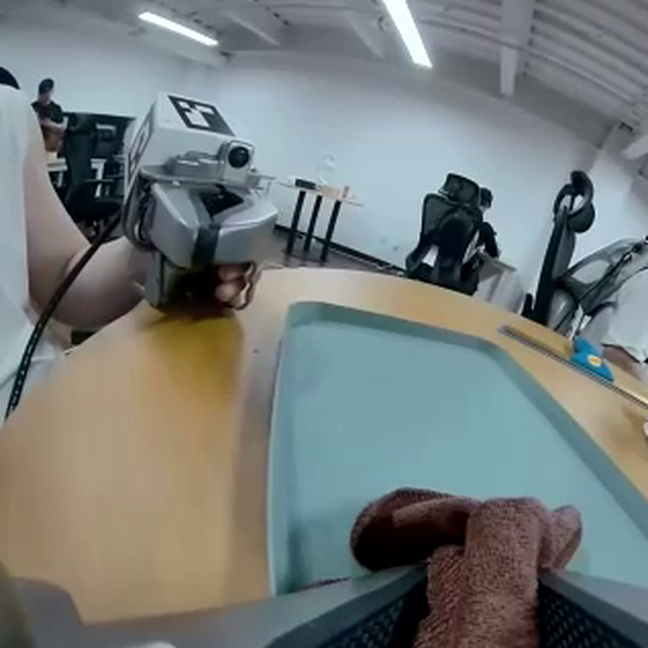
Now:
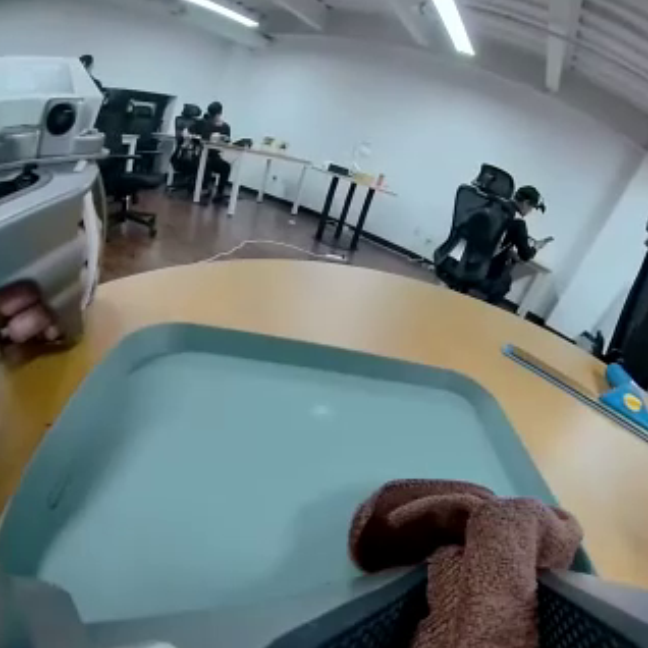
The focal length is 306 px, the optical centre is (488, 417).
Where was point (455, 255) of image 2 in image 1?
[428, 261]
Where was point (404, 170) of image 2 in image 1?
[368, 180]
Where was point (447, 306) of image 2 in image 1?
[453, 302]
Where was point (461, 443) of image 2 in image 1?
[494, 374]
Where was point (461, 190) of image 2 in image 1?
[428, 199]
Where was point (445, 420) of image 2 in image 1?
[481, 363]
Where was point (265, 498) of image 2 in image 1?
[414, 387]
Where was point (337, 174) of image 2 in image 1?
[303, 188]
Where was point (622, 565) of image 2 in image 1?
[596, 435]
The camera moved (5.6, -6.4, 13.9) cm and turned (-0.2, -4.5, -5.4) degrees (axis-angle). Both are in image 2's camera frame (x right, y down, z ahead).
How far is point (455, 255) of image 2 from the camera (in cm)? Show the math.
Same point in image 1: (428, 261)
Lens distortion: too large to triangulate
Estimated depth ≈ 215.6 cm
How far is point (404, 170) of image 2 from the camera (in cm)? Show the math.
Same point in image 1: (368, 180)
Lens distortion: too large to triangulate
Estimated depth ≈ 301.6 cm
